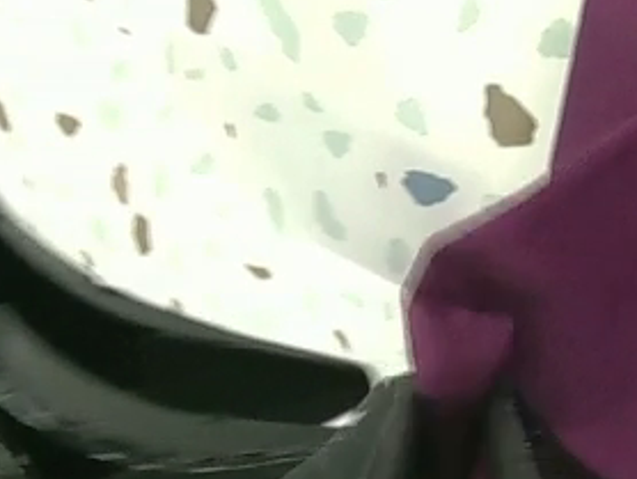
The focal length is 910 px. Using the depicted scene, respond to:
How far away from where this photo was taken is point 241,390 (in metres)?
0.235

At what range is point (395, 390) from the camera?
0.441ft

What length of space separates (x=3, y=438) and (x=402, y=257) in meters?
0.158

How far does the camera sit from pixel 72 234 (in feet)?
1.453

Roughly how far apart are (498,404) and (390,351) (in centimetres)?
18.1

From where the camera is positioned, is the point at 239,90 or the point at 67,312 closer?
the point at 67,312

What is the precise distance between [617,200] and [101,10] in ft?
0.844

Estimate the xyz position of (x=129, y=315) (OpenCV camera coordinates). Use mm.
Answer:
(-43, 18, 215)

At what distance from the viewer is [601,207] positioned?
0.554 ft

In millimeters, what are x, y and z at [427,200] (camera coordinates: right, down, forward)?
(34, -12, 274)

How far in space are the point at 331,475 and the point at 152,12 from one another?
277 mm

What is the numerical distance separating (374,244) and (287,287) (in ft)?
0.173

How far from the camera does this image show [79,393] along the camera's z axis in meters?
0.167

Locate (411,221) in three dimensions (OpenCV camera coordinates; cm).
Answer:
(2.9, -0.6, 28.2)

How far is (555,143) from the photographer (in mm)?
217

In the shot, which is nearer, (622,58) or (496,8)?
(622,58)

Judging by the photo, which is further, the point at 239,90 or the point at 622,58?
the point at 239,90

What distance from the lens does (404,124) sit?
272mm

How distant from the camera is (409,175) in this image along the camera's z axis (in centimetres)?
27.7

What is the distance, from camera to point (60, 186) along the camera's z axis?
0.438m

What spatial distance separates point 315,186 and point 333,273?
0.102 ft

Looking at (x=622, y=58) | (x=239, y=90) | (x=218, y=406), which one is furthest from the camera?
(x=239, y=90)

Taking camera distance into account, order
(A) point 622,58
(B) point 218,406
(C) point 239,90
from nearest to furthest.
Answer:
(A) point 622,58, (B) point 218,406, (C) point 239,90
